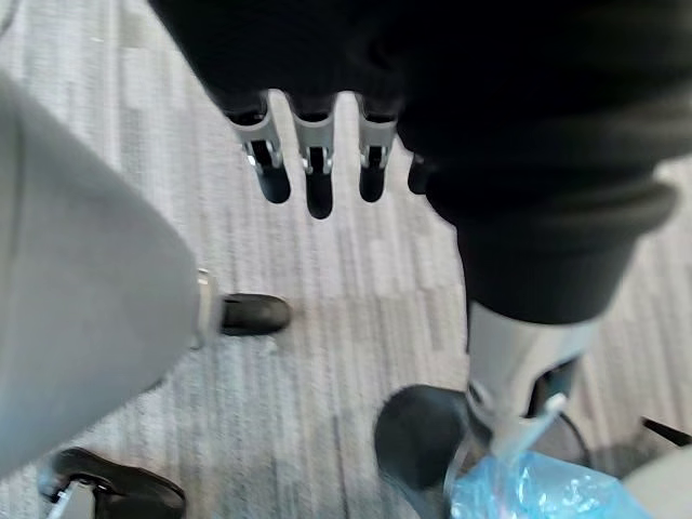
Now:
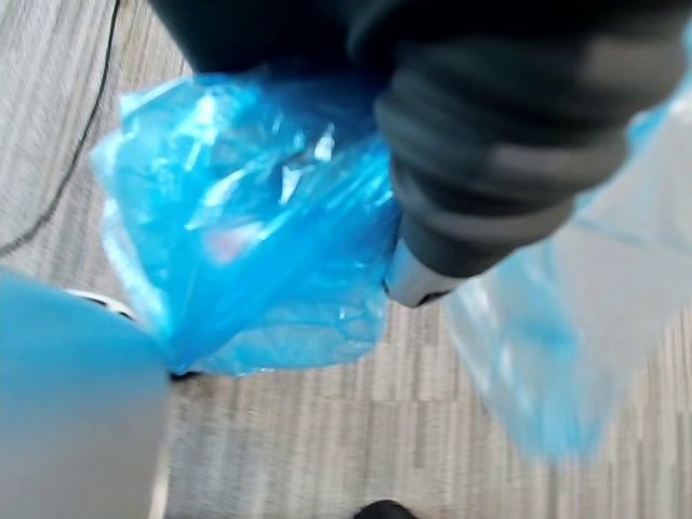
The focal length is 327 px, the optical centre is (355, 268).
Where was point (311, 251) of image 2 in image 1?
out of view
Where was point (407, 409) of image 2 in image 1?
[414, 298]
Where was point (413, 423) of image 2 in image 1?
[423, 311]
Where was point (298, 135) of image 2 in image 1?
out of view
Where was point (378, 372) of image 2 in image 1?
[377, 268]
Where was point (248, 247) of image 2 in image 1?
out of view
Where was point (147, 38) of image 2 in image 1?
out of view
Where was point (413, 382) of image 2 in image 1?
[414, 272]
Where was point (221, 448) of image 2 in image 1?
[238, 360]
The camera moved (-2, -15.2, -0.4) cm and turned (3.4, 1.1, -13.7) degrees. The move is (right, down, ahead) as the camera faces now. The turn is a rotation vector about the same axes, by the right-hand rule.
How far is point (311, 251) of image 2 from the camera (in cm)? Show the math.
In image 1: out of view, so can't triangulate
Depth ≈ 11.1 cm
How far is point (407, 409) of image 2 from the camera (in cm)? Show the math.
In image 1: (414, 298)
Lens distortion: small
Corrected for the turn = (414, 298) rotated by (-3.4, -1.1, 13.7) degrees = (397, 330)
Disparity in y = 330 - 409 = -79 px
Pixels from centre = 330 - 268 = 62 px
Depth = (focal length × move down - pixels from centre × move ahead) / disparity = (327 × (-15.2) - 62 × (-0.4)) / (-79) = (-4970.4 - (-24.8)) / (-79) = -4945.6 / (-79) = 62.6 cm
